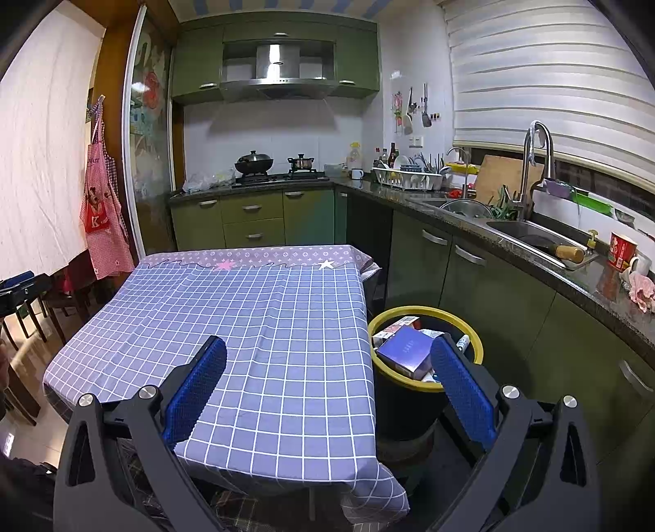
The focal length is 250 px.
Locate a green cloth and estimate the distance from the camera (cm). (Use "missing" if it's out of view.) missing
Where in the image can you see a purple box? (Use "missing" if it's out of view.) (403, 351)
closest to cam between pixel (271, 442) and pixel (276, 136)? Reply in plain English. Of pixel (276, 136) and pixel (271, 442), the one nearer the lens is pixel (271, 442).
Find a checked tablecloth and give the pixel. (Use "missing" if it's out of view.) (245, 310)
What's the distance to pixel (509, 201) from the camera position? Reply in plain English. The picture puts pixel (509, 201) at a depth of 80.7 cm.
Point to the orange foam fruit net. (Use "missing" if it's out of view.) missing
